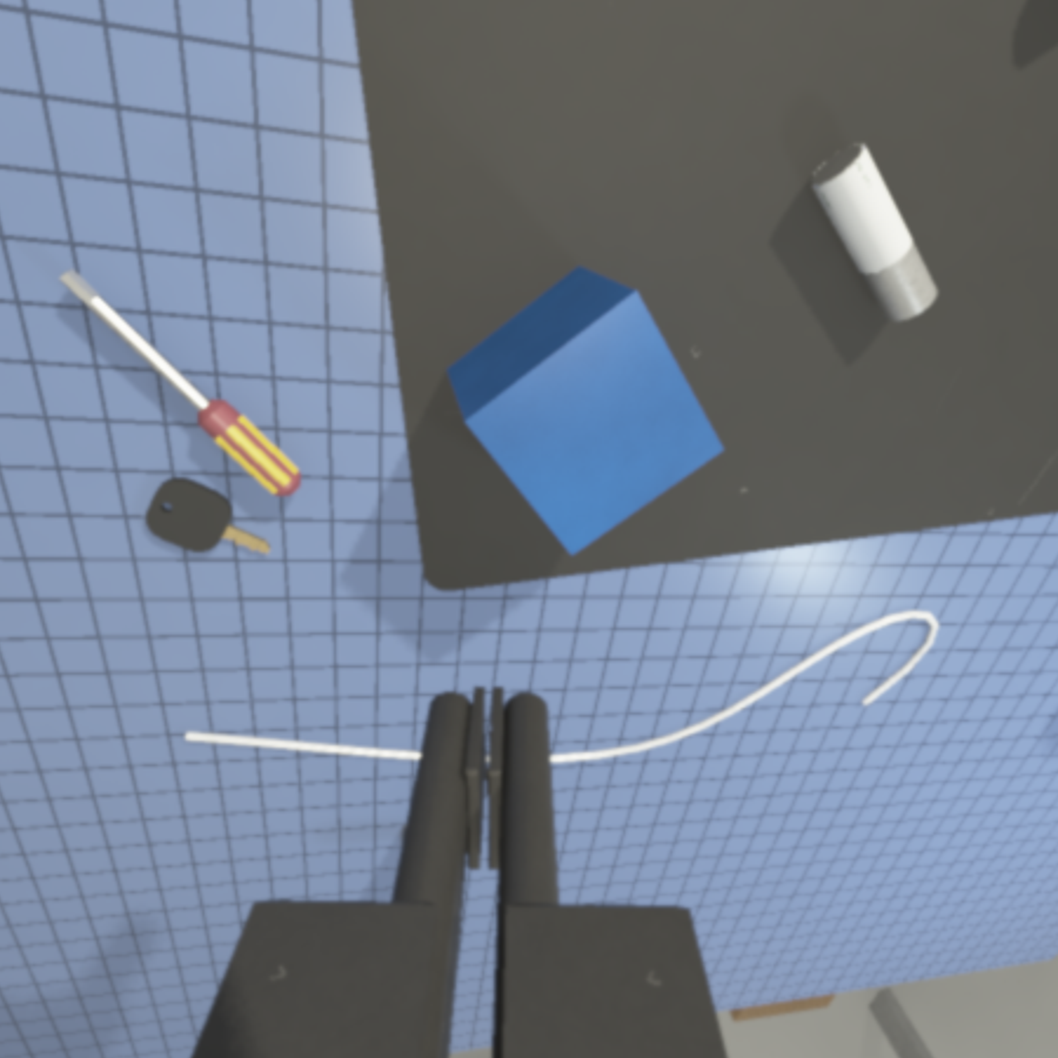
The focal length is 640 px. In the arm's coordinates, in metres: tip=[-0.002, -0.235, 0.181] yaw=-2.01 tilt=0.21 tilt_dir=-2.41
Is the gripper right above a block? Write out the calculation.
Block: pixel (584, 405)
Spot straight below the gripper: (420, 388)
Offset right in the picture ≈ 0.047 m
Offset up in the picture ≈ 0.011 m (measured in the arm's xy plane; from this camera angle, the point appears below the landing spot)
Picture right, in the arm's axes = (cos(yaw), sin(yaw)) = (cos(-2.01), sin(-2.01)) = (-0.425, -0.905)
Picture up, in the arm's axes = (-sin(yaw), cos(yaw)) = (0.905, -0.425)
Move = offset right * picture right + offset up * picture up = 0.047 * (-0.425, -0.905) + 0.011 * (0.905, -0.425) = (-0.010, -0.047) m
Goal = tip + move = (-0.002, -0.235) + (-0.010, -0.047) = (-0.012, -0.282) m
Distance to move = sqrt((-0.010)^2 + (-0.047)^2) = 0.048 m
Lined up (within 0.02 m)? 0.048 >= 0.02, so no
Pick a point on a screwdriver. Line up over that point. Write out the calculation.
Screwdriver: pixel (210, 410)
Spot straight below the gripper: (420, 388)
Offset right in the picture ≈ -0.072 m
Offset up in the picture ≈ -0.001 m
Picture right, in the arm's axes = (cos(yaw), sin(yaw)) = (cos(-2.01), sin(-2.01)) = (-0.425, -0.905)
Picture up, in the arm's axes = (-sin(yaw), cos(yaw)) = (0.905, -0.425)
Move = offset right * picture right + offset up * picture up = -0.072 * (-0.425, -0.905) + (-0.001) * (0.905, -0.425) = (0.030, 0.066) m
Goal = tip + move = (-0.002, -0.235) + (0.030, 0.066) = (0.028, -0.169) m
Distance to move = sqrt(0.030^2 + 0.066^2) = 0.072 m
Lined up already (within 0.02 m)? 0.072 >= 0.02, so no
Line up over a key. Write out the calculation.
Key: pixel (196, 518)
Spot straight below the gripper: (420, 388)
Offset right in the picture ≈ -0.089 m
Offset up in the picture ≈ -0.046 m
Picture right, in the arm's axes = (cos(yaw), sin(yaw)) = (cos(-2.01), sin(-2.01)) = (-0.425, -0.905)
Picture up, in the arm's axes = (-sin(yaw), cos(yaw)) = (0.905, -0.425)
Move = offset right * picture right + offset up * picture up = -0.089 * (-0.425, -0.905) + (-0.046) * (0.905, -0.425) = (-0.004, 0.100) m
Goal = tip + move = (-0.002, -0.235) + (-0.004, 0.100) = (-0.006, -0.135) m
Distance to move = sqrt((-0.004)^2 + 0.100^2) = 0.100 m
Lined up already (within 0.02 m)? 0.100 >= 0.02, so no
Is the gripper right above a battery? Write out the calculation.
Battery: pixel (873, 233)
Spot straight below the gripper: (420, 388)
Offset right in the picture ≈ 0.161 m
Offset up in the picture ≈ 0.054 m
Picture right, in the arm's axes = (cos(yaw), sin(yaw)) = (cos(-2.01), sin(-2.01)) = (-0.425, -0.905)
Picture up, in the arm's axes = (-sin(yaw), cos(yaw)) = (0.905, -0.425)
Move = offset right * picture right + offset up * picture up = 0.161 * (-0.425, -0.905) + 0.054 * (0.905, -0.425) = (-0.020, -0.169) m
Goal = tip + move = (-0.002, -0.235) + (-0.020, -0.169) = (-0.022, -0.404) m
Distance to move = sqrt((-0.020)^2 + (-0.169)^2) = 0.170 m
Lined up (within 0.02 m)? 0.170 >= 0.02, so no
